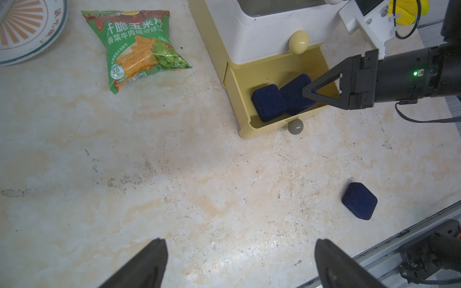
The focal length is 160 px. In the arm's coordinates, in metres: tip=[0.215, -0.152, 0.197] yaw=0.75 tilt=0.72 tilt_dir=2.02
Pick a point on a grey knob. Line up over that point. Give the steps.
Grey knob: at (295, 125)
Where the gripper would land: (207, 208)
Gap right in the image ≈ 0.148 m
Gap up in the image ≈ 0.134 m
Image right, in the arm's axes = (cos(yaw), sin(yaw)) = (cos(0.75), sin(0.75)) = (0.732, 0.682)
Image up, in the arm's axes = (-sin(yaw), cos(yaw)) = (-0.682, 0.732)
Move = gap right × image right + gap up × image up = 0.148 × (0.732, 0.682) + 0.134 × (-0.682, 0.732) = (0.017, 0.199) m
Goal = tip + move = (0.215, -0.152) + (0.017, 0.199) = (0.232, 0.047) m
Distance to move = √(0.017² + 0.199²) = 0.200 m
Lined up before moving (within 0.02 m)? 0.200 ≥ 0.02, so no
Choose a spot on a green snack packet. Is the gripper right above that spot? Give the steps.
Green snack packet: at (133, 33)
Where the gripper would land: (207, 208)
Gap right in the image ≈ -0.123 m
Gap up in the image ≈ 0.243 m
Image right, in the arm's axes = (cos(yaw), sin(yaw)) = (cos(0.75), sin(0.75)) = (0.732, 0.682)
Image up, in the arm's axes = (-sin(yaw), cos(yaw)) = (-0.682, 0.732)
Move = gap right × image right + gap up × image up = -0.123 × (0.732, 0.682) + 0.243 × (-0.682, 0.732) = (-0.256, 0.094) m
Goal = tip + move = (0.215, -0.152) + (-0.256, 0.094) = (-0.041, -0.058) m
Distance to move = √((-0.256)² + 0.094²) = 0.273 m
Lined up (within 0.02 m)? 0.273 ≥ 0.02, so no
